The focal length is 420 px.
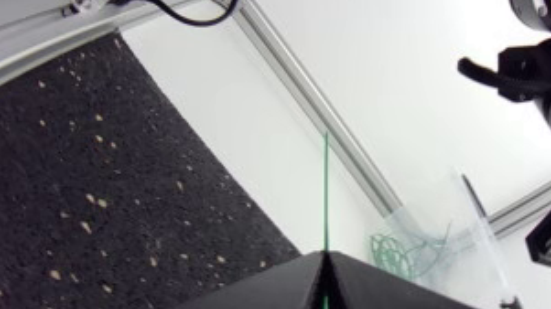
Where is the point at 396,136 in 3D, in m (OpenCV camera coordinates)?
(0.225, -0.034, 0.757)

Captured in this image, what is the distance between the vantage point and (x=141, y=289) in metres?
0.230

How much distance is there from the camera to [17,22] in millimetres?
212

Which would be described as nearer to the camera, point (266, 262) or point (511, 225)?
point (266, 262)

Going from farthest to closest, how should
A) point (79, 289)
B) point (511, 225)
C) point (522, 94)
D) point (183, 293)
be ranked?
point (511, 225)
point (183, 293)
point (522, 94)
point (79, 289)

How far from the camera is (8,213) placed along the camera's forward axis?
0.589 ft

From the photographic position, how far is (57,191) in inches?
8.46

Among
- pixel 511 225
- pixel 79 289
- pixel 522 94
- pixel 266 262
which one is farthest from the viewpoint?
pixel 511 225

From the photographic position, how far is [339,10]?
668 mm

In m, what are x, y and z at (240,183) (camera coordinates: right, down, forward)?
(-0.035, 0.029, 0.414)

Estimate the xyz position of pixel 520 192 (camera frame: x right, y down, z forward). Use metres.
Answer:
(0.515, 0.084, 0.769)

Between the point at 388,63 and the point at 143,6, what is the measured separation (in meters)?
0.471

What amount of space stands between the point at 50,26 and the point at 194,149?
16.4cm

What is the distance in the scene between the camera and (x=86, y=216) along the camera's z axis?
0.225 m

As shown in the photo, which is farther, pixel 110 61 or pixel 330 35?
pixel 330 35

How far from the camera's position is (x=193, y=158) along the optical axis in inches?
13.65

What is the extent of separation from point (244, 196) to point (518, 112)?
0.592 m

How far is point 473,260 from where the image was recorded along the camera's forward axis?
1.410 ft

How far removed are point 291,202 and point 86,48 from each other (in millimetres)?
296

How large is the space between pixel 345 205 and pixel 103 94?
1.461 feet

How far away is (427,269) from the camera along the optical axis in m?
0.487

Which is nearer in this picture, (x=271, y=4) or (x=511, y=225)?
(x=271, y=4)

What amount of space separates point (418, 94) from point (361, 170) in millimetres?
177
